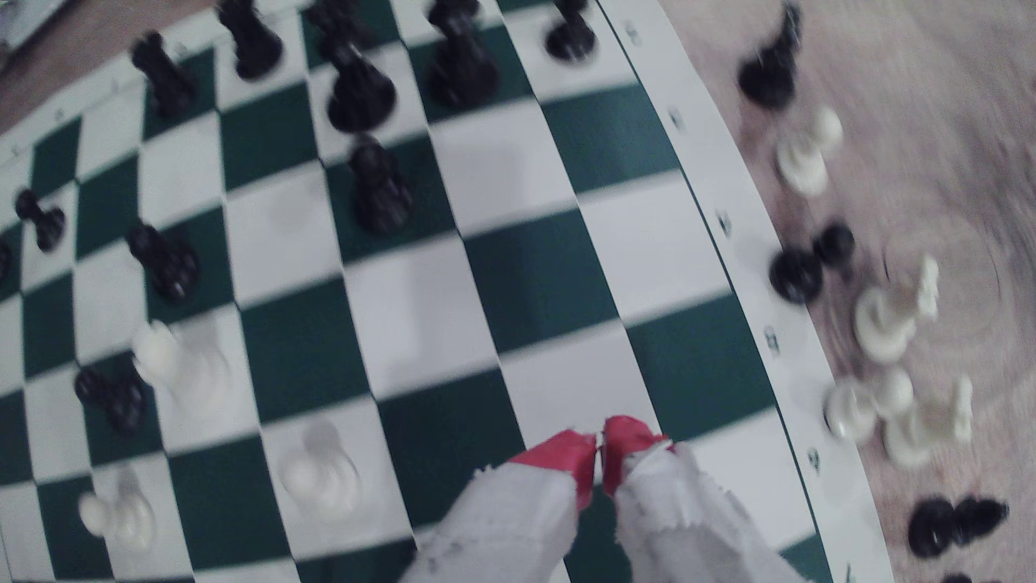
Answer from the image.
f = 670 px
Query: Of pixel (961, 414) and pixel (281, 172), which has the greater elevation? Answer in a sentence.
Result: It's pixel (961, 414).
